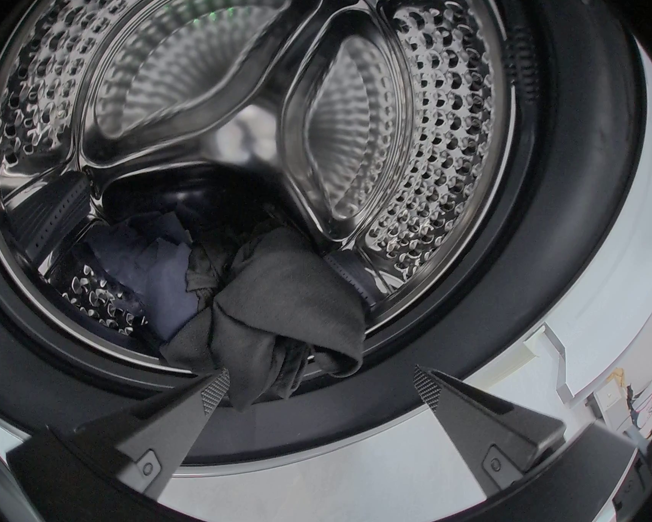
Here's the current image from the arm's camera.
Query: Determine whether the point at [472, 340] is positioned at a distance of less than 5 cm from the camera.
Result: No.
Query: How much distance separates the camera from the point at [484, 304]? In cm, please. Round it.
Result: 11 cm.
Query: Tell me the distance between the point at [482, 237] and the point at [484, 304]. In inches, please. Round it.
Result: 2 in.
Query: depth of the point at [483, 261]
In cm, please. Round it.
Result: 12 cm.
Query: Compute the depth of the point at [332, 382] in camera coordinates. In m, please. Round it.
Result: 0.15 m.
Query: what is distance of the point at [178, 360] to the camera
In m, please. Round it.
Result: 0.12 m.
